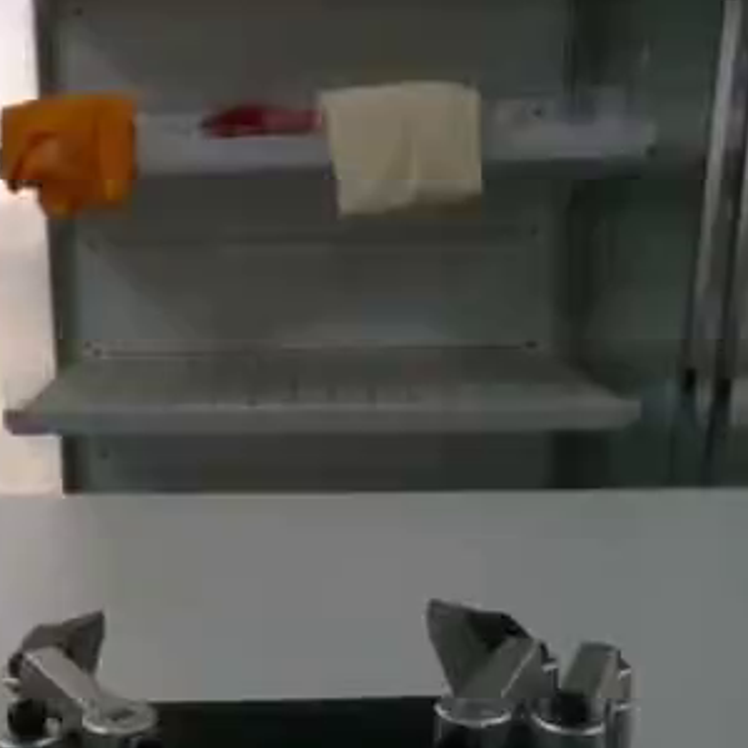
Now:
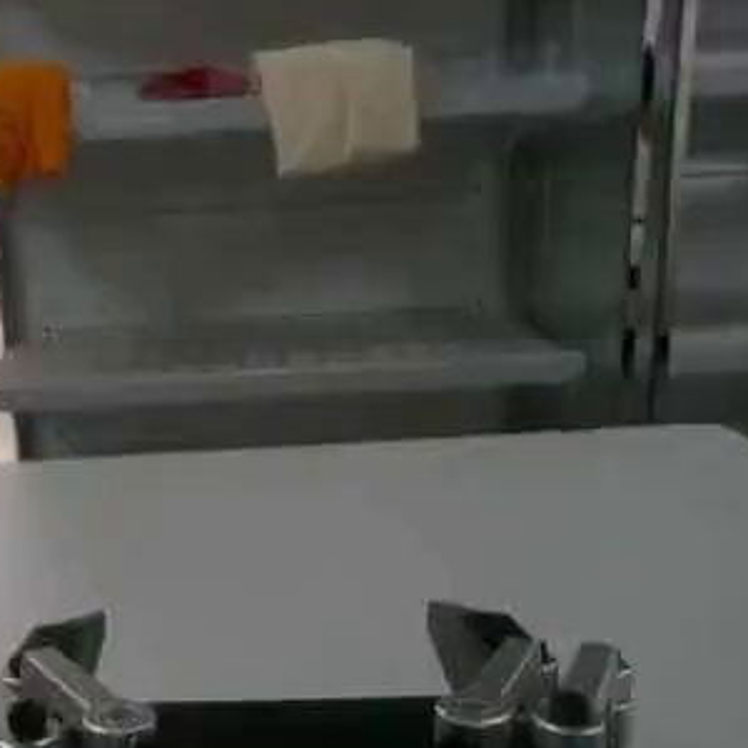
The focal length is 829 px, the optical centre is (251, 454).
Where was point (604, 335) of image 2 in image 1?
[663, 381]
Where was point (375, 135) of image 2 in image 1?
[437, 176]
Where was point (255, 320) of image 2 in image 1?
[305, 352]
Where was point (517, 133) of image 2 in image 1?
[578, 176]
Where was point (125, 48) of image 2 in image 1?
[190, 81]
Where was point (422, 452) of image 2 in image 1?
[484, 502]
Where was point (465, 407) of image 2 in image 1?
[513, 449]
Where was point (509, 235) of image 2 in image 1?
[566, 278]
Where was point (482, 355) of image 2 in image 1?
[536, 399]
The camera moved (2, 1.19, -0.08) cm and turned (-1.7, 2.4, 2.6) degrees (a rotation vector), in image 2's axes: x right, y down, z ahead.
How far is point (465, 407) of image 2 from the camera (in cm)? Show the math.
Match in image 1: (513, 449)
Lens distortion: small
With the camera's turn undone = (513, 449) rotated by (1.7, -2.4, -2.6) degrees = (474, 414)
Parallax in x = 474 - 465 = 9 px, too small to triangulate
Depth by eye: about 152.7 cm
